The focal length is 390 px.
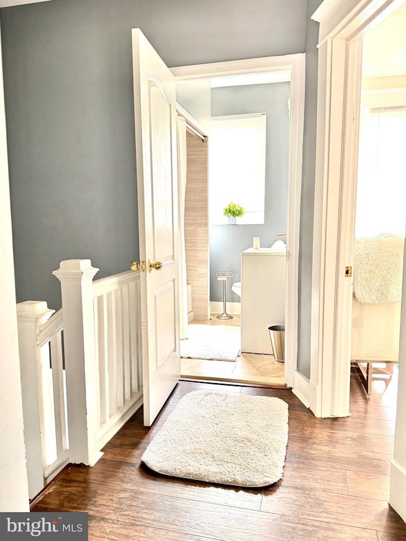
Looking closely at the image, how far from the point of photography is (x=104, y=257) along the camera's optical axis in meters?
2.97

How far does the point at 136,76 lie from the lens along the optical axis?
80.3 inches

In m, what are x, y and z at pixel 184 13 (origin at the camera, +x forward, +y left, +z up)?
(2.69, 0.13, 1.78)

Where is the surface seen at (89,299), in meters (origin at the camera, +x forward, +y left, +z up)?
(1.91, 0.56, -0.14)

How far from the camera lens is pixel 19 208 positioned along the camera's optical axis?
121 inches

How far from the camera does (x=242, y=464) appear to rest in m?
1.89

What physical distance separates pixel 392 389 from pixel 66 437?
2.22 m

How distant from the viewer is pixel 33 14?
2.89m

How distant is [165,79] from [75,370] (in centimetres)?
187

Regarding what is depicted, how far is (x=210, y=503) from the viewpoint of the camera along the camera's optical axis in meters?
1.67

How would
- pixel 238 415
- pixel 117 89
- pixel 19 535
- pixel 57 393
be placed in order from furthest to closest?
pixel 117 89 > pixel 238 415 > pixel 57 393 > pixel 19 535

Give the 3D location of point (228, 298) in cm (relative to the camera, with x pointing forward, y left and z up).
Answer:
(519, -34, -37)

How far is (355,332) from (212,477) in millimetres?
1514

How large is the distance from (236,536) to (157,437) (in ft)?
2.55

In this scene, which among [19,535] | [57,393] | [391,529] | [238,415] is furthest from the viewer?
[238,415]

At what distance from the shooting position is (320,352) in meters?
2.37

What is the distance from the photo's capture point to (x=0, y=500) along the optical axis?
0.84 metres

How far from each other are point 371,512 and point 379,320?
55.7 inches

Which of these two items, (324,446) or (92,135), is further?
(92,135)

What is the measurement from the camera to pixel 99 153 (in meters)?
2.90

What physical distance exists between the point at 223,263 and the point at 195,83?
2194 mm
